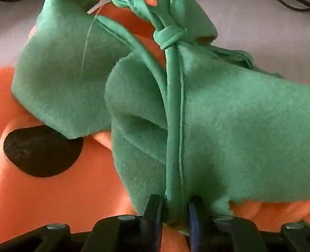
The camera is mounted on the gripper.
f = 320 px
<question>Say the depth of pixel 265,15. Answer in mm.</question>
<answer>347 millimeters.</answer>
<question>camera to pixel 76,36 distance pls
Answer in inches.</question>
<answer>6 inches.</answer>
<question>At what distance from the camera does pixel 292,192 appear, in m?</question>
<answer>0.12 meters.</answer>
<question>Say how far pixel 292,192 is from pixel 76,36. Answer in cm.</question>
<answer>13 centimeters.</answer>
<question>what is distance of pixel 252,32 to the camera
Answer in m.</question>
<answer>0.32 meters.</answer>
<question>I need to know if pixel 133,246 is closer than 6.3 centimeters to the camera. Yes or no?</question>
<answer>No.</answer>
